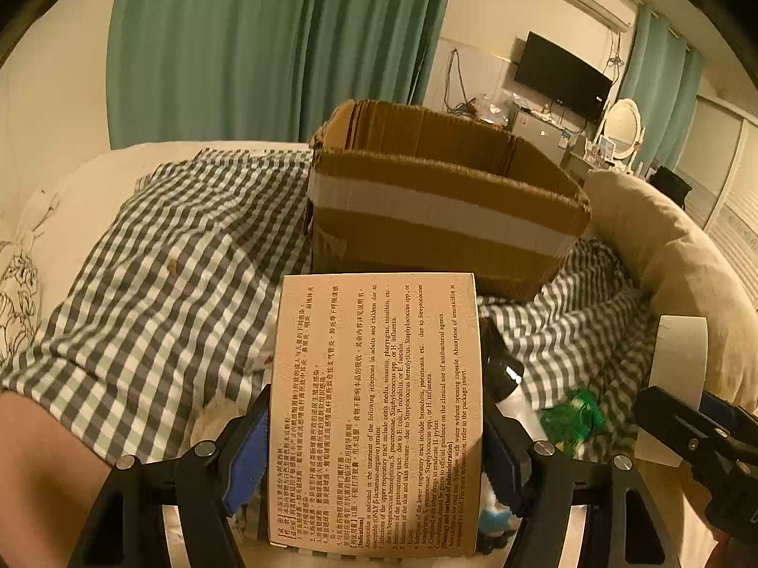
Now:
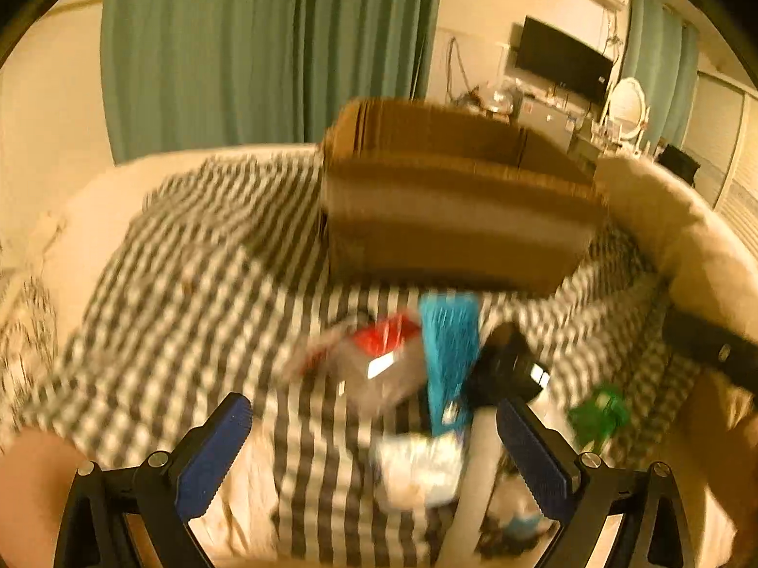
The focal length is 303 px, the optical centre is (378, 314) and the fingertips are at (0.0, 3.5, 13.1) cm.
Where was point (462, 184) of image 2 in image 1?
[448, 186]
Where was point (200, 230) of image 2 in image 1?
[188, 216]
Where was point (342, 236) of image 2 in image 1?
[325, 228]
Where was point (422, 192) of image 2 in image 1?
[408, 192]
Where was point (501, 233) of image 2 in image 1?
[483, 236]
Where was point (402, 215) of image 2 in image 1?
[386, 212]
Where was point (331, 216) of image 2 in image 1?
[316, 208]
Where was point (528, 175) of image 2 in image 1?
[512, 180]
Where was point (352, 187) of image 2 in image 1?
[340, 183]
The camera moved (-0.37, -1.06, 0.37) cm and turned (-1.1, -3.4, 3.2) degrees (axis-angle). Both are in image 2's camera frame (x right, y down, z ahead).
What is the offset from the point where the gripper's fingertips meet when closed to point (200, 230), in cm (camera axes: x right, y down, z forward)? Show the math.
In image 1: (188, 216)
Lens distortion: too large to triangulate
Estimated depth ~ 26.3 cm
Right of the camera ~ -18.4 cm
Down from the camera ~ -8.6 cm
From the fingertips = (right, down, depth) - fingertips = (-18.4, -8.6, 26.3) - (0.0, 3.5, 13.1) = (-18.4, -12.1, 13.2) cm
Between the fingers? no
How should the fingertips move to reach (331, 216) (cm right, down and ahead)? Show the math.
In image 1: (316, 208)
Lens distortion: too large to triangulate
Estimated depth ~ 23.2 cm
Right of the camera ~ -3.8 cm
Down from the camera ~ -7.9 cm
From the fingertips = (right, down, depth) - fingertips = (-3.8, -7.9, 23.2) - (0.0, 3.5, 13.1) = (-3.8, -11.4, 10.1) cm
Between the fingers? no
